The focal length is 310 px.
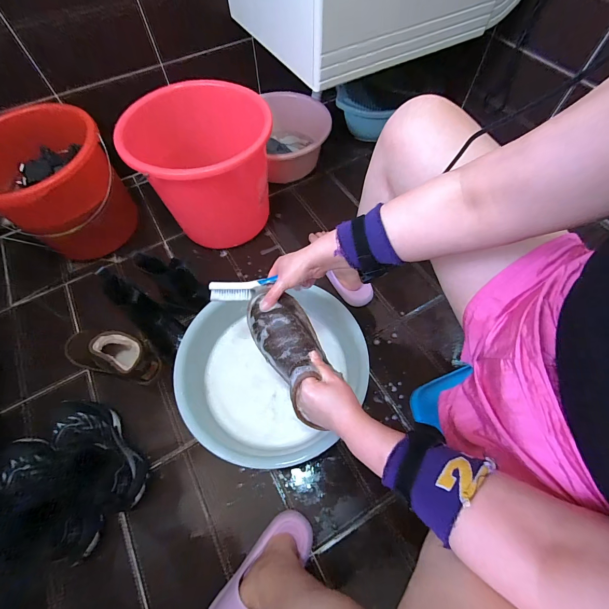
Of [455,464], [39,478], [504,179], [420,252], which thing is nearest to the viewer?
[504,179]

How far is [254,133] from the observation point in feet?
2.414

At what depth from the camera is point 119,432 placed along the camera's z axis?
67.2 centimetres

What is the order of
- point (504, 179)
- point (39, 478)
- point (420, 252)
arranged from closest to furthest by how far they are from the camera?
point (504, 179), point (420, 252), point (39, 478)

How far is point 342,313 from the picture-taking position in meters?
0.698

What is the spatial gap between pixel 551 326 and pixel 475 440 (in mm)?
178

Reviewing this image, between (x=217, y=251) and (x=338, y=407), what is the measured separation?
0.728 meters

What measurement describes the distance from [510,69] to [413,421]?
110.9cm

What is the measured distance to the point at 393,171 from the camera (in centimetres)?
49.0

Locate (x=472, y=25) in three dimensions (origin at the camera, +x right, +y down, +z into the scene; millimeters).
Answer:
(433, -716, 792)

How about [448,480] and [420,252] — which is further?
[420,252]

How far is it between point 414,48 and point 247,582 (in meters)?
1.179

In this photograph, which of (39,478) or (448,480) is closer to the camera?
(448,480)

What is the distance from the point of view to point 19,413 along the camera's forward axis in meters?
0.738

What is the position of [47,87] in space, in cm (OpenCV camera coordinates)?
(-73.1, -61.9, 87.9)

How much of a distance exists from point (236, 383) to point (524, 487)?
1.777ft

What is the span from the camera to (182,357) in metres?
0.670

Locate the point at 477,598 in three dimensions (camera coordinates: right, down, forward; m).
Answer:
(0.155, 0.264, 0.277)

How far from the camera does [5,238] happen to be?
1011mm

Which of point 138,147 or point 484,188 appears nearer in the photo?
point 484,188

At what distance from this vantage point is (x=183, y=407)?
0.618 metres

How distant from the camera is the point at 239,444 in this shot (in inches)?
24.09

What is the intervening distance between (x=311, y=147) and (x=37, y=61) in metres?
0.758
